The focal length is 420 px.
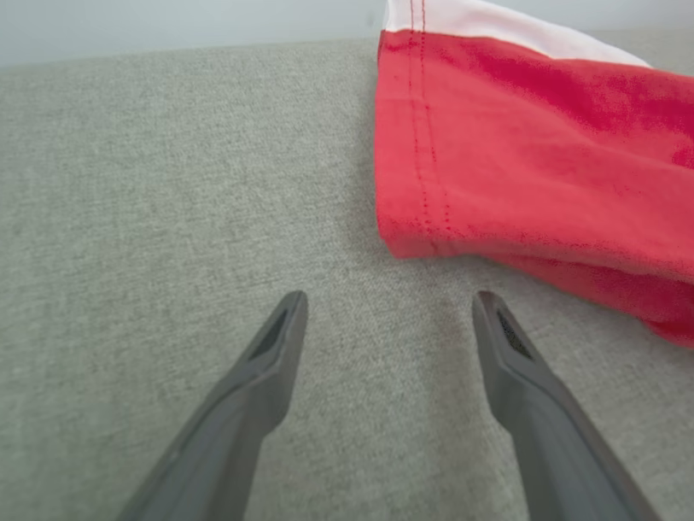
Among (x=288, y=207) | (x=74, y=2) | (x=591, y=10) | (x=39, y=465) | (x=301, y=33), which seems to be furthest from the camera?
(x=591, y=10)

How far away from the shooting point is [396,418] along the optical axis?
0.309 ft

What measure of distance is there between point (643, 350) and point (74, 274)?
0.498 feet

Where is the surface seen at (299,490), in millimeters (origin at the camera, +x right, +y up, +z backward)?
(-10, -47, -85)

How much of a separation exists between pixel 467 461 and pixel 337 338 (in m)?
0.041

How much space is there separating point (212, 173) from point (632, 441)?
5.43 inches

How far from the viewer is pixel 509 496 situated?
0.086 metres

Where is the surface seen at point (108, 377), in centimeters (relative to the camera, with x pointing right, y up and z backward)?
(-5.3, -2.6, -9.6)

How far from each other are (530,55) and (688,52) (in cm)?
17.4

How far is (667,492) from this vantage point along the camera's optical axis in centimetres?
8.8

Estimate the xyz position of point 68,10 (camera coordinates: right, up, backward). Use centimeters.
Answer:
(-18.6, 16.7, -28.7)

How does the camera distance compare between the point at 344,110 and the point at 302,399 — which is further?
the point at 344,110

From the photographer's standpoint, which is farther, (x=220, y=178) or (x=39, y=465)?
(x=220, y=178)

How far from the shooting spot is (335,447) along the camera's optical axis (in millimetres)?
90

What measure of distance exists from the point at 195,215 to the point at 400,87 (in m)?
0.089

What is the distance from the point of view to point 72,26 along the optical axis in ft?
0.965

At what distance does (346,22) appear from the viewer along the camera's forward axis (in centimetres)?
35.2

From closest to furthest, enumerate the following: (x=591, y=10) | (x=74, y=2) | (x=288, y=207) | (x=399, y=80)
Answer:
(x=288, y=207) < (x=399, y=80) < (x=74, y=2) < (x=591, y=10)

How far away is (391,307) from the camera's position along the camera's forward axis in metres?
0.110

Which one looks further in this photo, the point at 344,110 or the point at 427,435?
the point at 344,110

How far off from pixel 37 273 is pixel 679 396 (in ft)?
0.553

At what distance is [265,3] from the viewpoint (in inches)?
12.68

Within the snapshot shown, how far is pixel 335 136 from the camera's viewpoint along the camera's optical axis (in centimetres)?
15.1
